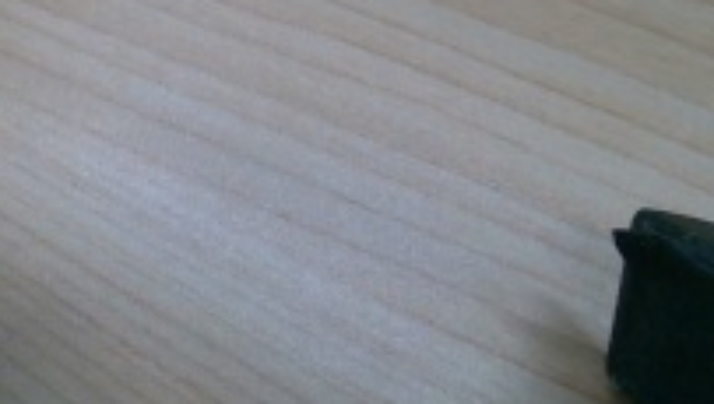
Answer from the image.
Input: From where this photo was taken, how far away is the surface at (342, 247)? Reply in plain English.
Output: The distance from the camera to the surface at (342, 247) is 4.3 inches.
Input: Let me know the depth of the surface at (406, 328). Reply in plain English.
Output: Measured from the camera, the surface at (406, 328) is 4.1 inches away.
Input: In this picture, how far from the camera is the surface at (392, 194)? Reply in plain English.
Output: The camera sees the surface at (392, 194) at a depth of 4.5 inches.
Input: Give me the depth of the surface at (163, 275). Reply in plain English.
Output: The distance from the camera to the surface at (163, 275) is 4.0 inches.
Input: Between the surface at (209, 145) and the surface at (406, 328), how far is it? Reply in plain English.
Output: distance from the surface at (406, 328) to the surface at (209, 145) is roughly 1.5 inches
Input: Give me the range from the camera to the surface at (364, 142). Reply in plain English.
Output: The camera sees the surface at (364, 142) at a depth of 4.6 inches.
